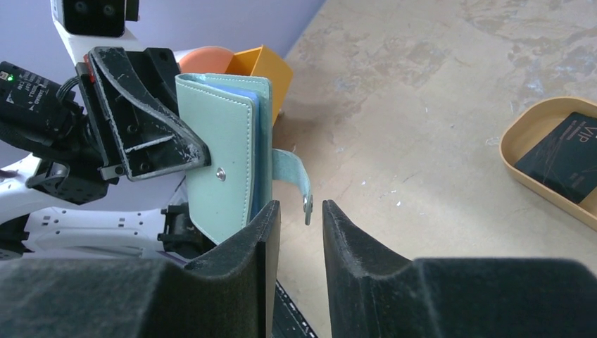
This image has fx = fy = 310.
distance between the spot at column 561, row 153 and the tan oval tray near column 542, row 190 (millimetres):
45
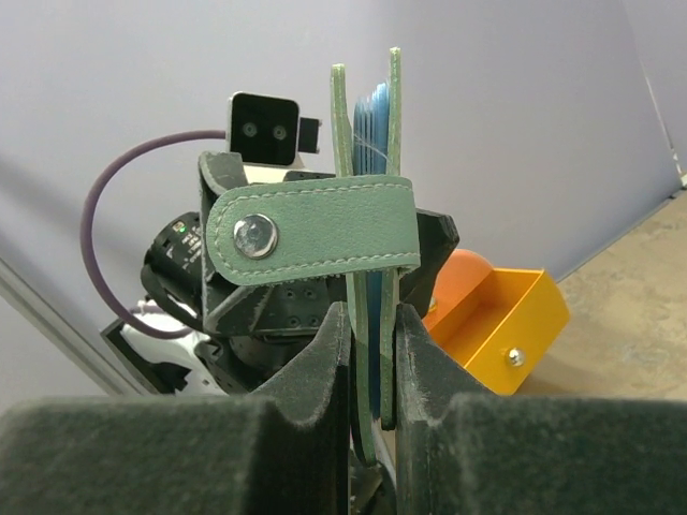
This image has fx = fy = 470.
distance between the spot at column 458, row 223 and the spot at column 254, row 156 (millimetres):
576
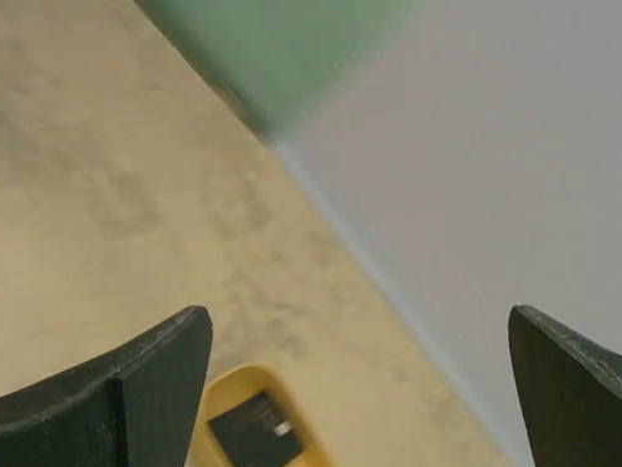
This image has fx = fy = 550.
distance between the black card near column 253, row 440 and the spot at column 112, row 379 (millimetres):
423
